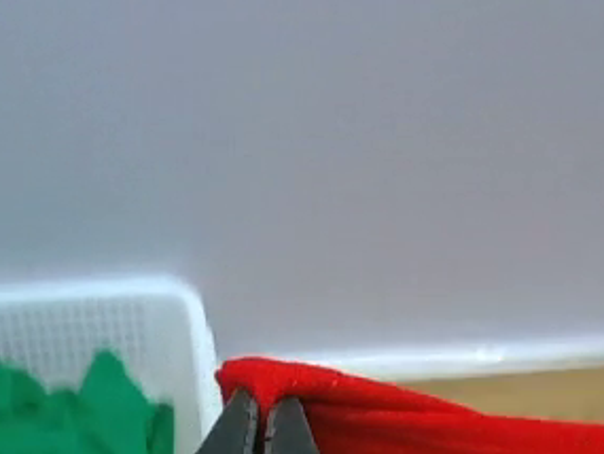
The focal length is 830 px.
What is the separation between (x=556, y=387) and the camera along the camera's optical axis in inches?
30.60

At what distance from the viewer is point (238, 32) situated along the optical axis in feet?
1.893

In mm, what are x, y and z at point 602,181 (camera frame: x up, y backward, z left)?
(37, -699, -252)

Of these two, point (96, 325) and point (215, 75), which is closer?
point (215, 75)

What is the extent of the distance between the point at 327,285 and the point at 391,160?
137mm

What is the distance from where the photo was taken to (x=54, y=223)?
0.658 metres

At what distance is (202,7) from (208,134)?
0.321 feet

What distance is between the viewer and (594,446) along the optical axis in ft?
0.498

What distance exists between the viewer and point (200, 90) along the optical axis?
60.0 centimetres

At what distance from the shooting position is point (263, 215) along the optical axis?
67.8 cm

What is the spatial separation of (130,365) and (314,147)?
0.255 meters

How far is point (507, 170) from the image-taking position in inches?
26.77

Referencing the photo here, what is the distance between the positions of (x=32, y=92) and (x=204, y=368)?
9.31 inches

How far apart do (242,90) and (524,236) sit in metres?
0.287

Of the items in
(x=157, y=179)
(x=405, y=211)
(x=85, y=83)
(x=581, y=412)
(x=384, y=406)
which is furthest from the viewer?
(x=581, y=412)

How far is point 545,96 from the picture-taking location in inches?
25.19

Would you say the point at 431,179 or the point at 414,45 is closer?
the point at 414,45

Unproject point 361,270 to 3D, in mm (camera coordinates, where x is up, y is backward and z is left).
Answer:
(-39, -728, -52)

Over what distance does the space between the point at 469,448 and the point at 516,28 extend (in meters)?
0.501

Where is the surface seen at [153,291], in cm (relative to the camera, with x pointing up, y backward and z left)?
(-5.5, -69.8, 12.5)

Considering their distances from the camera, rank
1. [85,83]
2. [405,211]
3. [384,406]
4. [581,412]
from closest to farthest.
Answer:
[384,406]
[85,83]
[405,211]
[581,412]

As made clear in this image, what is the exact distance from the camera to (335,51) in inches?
23.43

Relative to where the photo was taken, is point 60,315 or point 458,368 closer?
point 60,315
